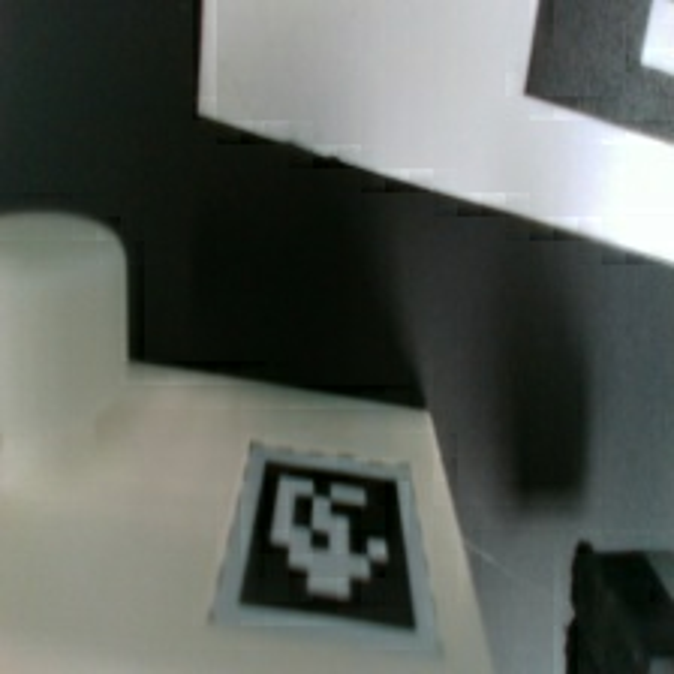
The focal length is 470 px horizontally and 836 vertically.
Input: Which sits in front relative to the camera, the spot at pixel <470, 308> or the white round knob @ <61, 308>?
Output: The white round knob @ <61, 308>
Input: Could you estimate how far the spot at pixel <654, 419> is from the camera?
Output: ~88 millimeters
Input: Work out how far the spot at pixel <452, 166> is from the camera's viewpoint.
Output: ~79 millimeters
Input: depth of the spot at pixel <67, 203>
Output: ~80 millimeters
